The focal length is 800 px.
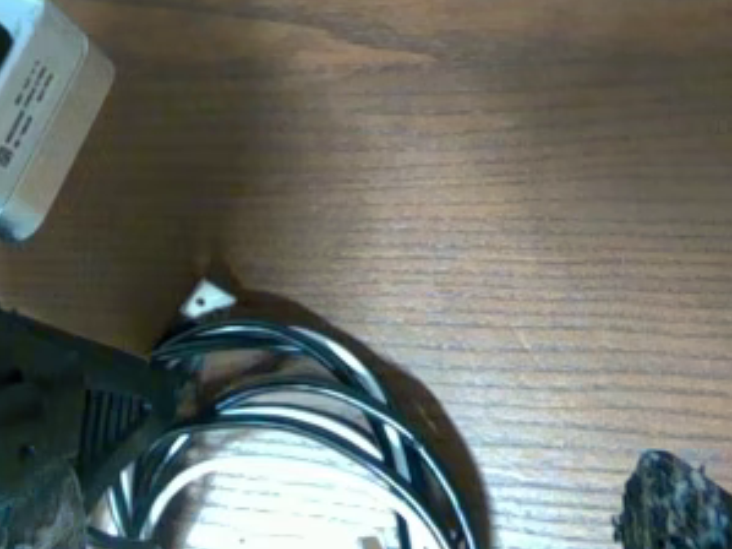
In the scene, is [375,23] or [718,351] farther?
[375,23]

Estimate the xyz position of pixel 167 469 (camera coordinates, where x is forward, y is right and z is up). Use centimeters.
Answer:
(24.3, -6.1, -6.0)

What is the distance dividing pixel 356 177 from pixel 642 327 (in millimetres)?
90

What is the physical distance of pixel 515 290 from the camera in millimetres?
225

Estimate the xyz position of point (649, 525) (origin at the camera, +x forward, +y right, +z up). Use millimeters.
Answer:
(87, 31, -27)

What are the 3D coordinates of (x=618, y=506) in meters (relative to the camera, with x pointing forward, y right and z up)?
(0.218, 0.068, -0.063)

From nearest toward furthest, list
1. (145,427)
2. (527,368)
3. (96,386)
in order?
(96,386) → (145,427) → (527,368)

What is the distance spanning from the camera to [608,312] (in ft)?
0.722

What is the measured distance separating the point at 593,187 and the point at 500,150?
1.09 inches

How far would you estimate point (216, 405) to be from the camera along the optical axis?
24.0 cm

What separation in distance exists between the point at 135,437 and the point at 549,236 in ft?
0.404

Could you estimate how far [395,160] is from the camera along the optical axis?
23.3 centimetres

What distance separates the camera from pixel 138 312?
247 millimetres

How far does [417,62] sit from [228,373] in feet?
0.356

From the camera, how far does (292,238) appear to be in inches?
9.36

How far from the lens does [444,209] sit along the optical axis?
23.0 cm

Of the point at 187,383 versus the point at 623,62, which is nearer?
the point at 623,62

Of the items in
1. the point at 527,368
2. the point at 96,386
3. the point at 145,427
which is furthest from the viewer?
the point at 527,368

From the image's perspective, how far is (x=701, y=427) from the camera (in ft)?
0.705

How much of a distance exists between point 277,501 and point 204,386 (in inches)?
1.61

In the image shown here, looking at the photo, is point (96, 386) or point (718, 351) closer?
point (96, 386)

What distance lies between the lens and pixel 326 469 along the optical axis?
0.234 metres

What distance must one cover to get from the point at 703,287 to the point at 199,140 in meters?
0.152
